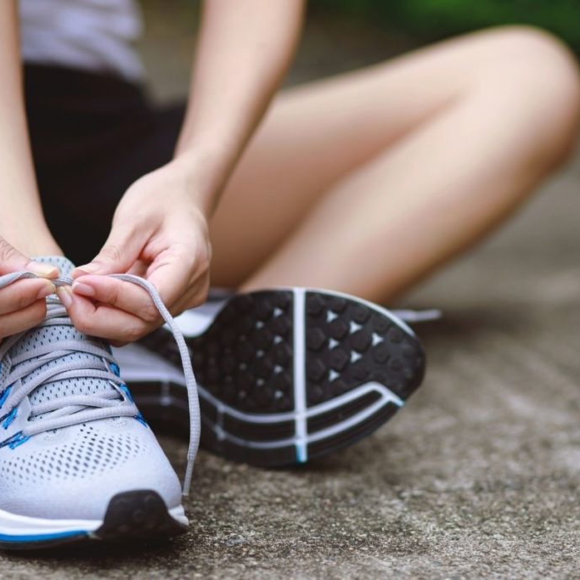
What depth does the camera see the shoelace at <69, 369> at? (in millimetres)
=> about 711 mm
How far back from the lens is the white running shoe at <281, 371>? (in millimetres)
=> about 806 mm
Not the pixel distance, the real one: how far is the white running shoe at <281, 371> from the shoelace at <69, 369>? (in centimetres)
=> about 14.4 cm
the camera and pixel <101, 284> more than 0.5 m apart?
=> yes
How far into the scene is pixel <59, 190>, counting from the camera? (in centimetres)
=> about 93.6 cm
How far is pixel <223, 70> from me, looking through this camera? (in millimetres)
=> about 825 mm
